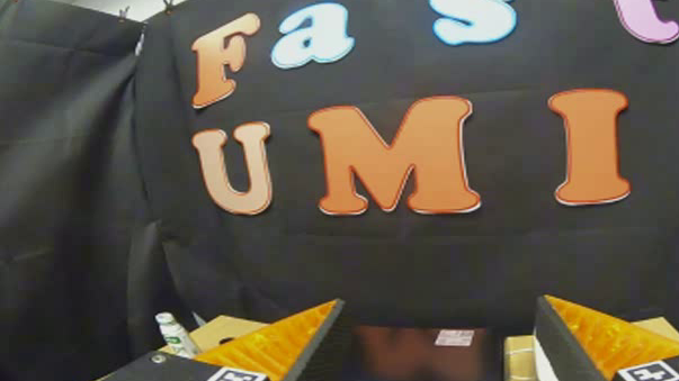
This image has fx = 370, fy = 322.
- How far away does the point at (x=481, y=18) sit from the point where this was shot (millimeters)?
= 653
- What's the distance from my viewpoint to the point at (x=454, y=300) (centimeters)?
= 76.6
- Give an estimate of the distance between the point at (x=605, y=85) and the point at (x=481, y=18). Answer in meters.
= 0.308
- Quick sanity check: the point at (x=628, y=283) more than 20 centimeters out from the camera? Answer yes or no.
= Yes
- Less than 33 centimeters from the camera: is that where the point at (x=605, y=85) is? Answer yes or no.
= No
